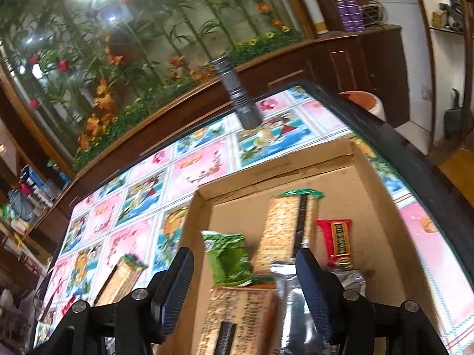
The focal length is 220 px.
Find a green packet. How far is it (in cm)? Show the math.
Location: (227, 256)
Edges: (208, 262), (246, 252)
Span in the image = √((246 − 208)² + (262 − 252)²) = 39 px
Real span ≈ 3.6 cm
Depth = focal length × real span / span in the image = 220 × 3.6 / 39 = 20.3 cm
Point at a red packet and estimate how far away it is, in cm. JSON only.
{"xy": [336, 230], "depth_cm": 17.6}
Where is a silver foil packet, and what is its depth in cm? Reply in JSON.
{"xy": [304, 349], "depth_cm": 11.3}
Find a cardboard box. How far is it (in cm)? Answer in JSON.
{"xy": [233, 203], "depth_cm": 28.8}
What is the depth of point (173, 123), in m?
1.16
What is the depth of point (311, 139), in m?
0.32
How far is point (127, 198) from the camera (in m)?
0.46
